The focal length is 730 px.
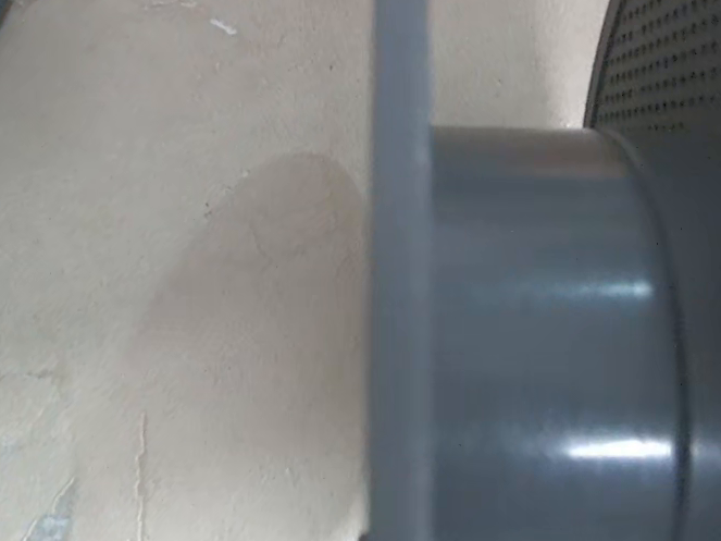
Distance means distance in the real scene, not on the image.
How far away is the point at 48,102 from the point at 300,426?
12.8cm

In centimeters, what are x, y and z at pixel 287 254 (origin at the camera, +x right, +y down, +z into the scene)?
(-2.4, -0.6, 24.0)

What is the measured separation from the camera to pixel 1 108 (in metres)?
0.240

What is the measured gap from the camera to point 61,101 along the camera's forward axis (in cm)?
24.1

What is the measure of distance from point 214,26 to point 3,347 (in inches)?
4.60

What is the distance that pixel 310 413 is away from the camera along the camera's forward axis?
238 millimetres

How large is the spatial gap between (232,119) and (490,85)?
8.8 centimetres

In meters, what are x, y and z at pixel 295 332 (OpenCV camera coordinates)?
(-0.021, 0.017, 0.239)

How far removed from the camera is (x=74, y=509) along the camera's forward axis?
0.236 meters

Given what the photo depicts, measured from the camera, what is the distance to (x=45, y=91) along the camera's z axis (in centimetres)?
24.1

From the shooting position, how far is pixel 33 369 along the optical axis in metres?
0.237

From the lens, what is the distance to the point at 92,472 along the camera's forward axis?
0.236 m

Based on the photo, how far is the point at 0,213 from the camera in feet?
0.784

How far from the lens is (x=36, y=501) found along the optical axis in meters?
0.236

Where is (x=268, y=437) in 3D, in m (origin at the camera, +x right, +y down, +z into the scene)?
(-0.029, 0.047, 0.237)
